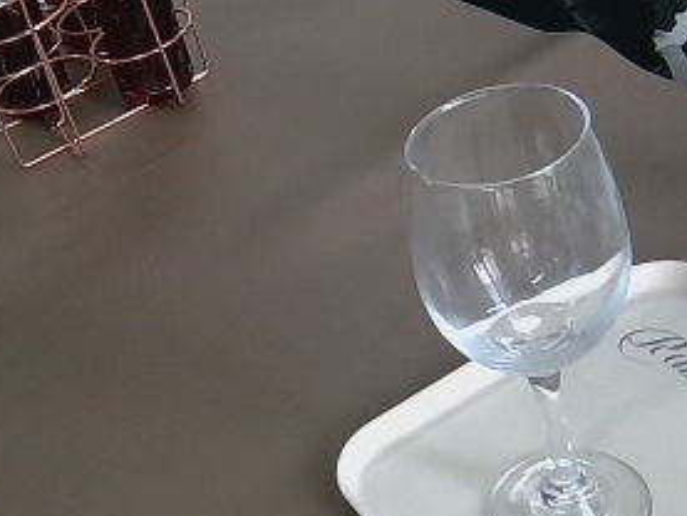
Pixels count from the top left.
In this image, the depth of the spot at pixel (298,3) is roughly 102.2 centimetres.
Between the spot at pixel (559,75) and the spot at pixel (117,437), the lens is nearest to the spot at pixel (117,437).
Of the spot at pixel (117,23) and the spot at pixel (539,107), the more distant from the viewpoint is the spot at pixel (117,23).
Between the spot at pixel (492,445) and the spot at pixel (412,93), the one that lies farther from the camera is the spot at pixel (412,93).
